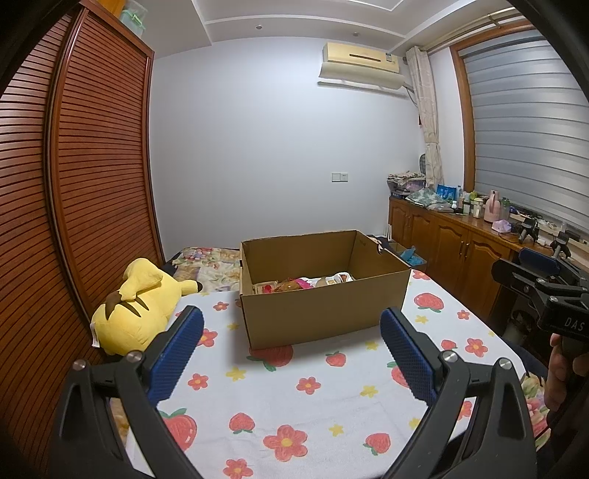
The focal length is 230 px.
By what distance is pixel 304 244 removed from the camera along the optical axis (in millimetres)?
563

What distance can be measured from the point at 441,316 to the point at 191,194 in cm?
222.7

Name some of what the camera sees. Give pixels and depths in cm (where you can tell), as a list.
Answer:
- wooden cabinet (459, 251): 129.9 cm
- open brown cardboard box (324, 309): 35.6 cm
- strawberry-and-flower cloth (294, 397): 27.1 cm
- slatted wooden wardrobe (74, 220)
- yellow plush toy (136, 306): 54.3 cm

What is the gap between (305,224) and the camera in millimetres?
2310

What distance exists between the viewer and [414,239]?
1896 millimetres

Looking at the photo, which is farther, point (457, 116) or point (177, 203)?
point (177, 203)

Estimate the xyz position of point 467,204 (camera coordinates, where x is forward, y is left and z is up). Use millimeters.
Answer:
(1455, -1460, 333)

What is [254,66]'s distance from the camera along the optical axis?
66.47 inches

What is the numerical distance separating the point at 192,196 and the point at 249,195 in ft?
1.909

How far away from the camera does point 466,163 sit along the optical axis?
4.817 ft

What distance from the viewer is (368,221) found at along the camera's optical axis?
93.76 inches

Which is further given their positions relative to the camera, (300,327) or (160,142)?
(160,142)

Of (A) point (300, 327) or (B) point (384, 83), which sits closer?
(A) point (300, 327)

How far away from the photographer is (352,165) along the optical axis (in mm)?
2144

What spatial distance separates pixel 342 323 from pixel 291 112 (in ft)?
6.783

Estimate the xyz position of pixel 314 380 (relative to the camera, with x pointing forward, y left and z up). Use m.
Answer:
(0.302, -0.034, -0.209)

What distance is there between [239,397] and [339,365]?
0.168m

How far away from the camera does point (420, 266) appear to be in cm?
171.3
